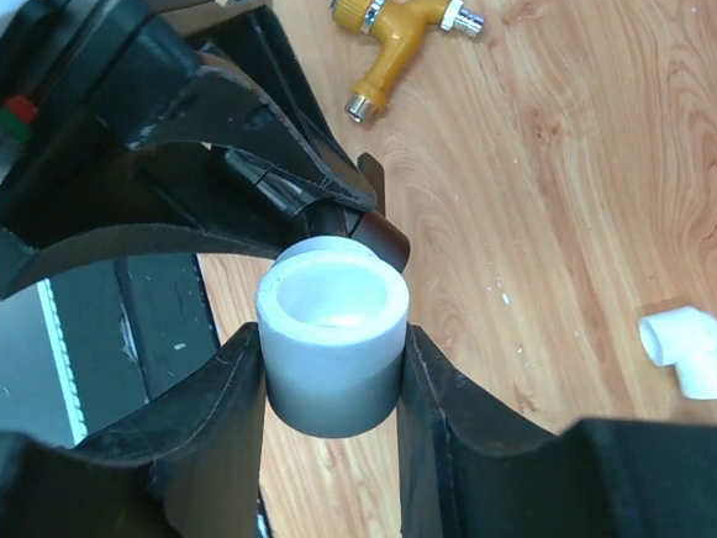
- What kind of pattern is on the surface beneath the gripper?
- Wood grain
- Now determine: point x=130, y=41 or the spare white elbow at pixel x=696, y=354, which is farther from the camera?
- the spare white elbow at pixel x=696, y=354
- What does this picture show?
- A black gripper holds a white pipe fitting above a wood-grain surface, with a yellow faucet-like fitting and another white pipe piece lying nearby.
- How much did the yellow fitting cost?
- Can't tell from the photo.
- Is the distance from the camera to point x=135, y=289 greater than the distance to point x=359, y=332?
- yes
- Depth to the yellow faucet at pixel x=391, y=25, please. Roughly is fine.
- 37 cm
